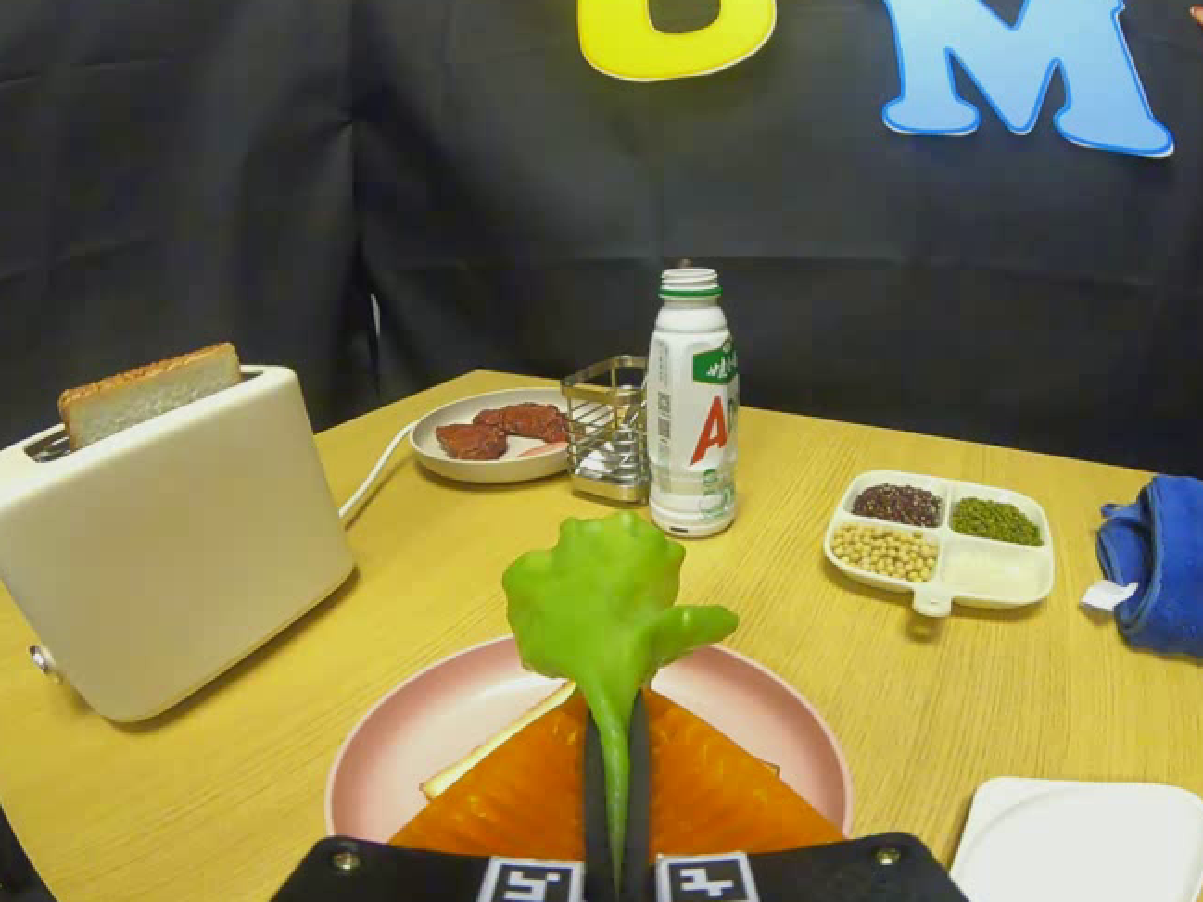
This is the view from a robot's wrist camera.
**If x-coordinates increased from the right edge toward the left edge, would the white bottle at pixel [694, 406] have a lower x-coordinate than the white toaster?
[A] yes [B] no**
A

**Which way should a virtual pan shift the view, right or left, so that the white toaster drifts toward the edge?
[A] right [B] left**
A

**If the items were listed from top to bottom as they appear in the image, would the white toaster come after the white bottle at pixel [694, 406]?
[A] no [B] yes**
B

